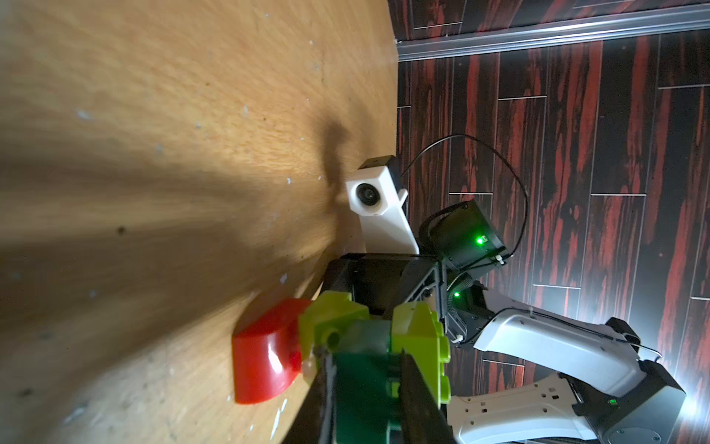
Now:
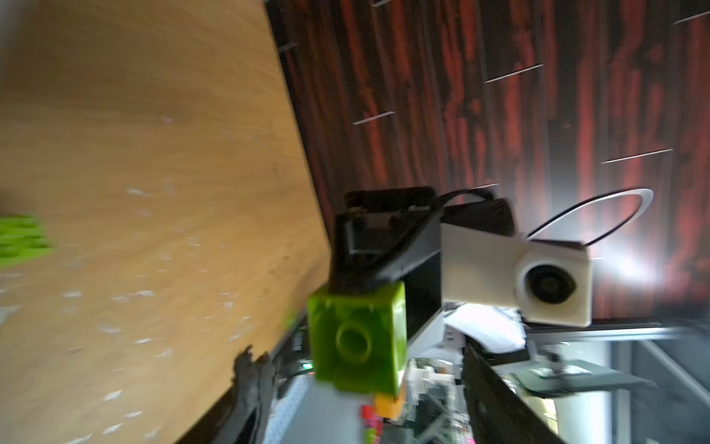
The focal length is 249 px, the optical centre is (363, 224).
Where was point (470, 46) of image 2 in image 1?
[582, 159]
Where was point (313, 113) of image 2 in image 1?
[411, 171]
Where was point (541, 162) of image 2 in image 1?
[629, 280]
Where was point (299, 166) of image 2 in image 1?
hidden
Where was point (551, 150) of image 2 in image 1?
[641, 271]
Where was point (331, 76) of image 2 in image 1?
[439, 145]
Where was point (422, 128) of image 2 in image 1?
[519, 217]
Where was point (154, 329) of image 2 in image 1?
hidden
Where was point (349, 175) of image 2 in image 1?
hidden
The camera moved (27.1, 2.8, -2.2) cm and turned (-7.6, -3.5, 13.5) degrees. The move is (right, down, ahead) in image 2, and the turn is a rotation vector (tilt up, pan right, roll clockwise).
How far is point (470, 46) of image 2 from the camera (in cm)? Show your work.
Same point in image 1: (582, 159)
Lens distortion: small, but non-square pixels can throw off triangulation
Depth ~ 56.6 cm
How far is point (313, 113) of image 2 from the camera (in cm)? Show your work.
Same point in image 1: (411, 171)
Lens distortion: small
Corrected for the turn = (411, 171) rotated by (7.6, 3.5, -13.5) degrees = (411, 122)
Shift in x = 411 - 313 = 98 px
Pixels from centre = 411 - 363 = 48 px
Depth = (focal length * move right - pixels from centre * move ahead) / shift = (249 * 27.1 - 48 * (-2.2)) / 98 = (6747.9 - (-105.6)) / 98 = 6853.5 / 98 = 69.9 cm
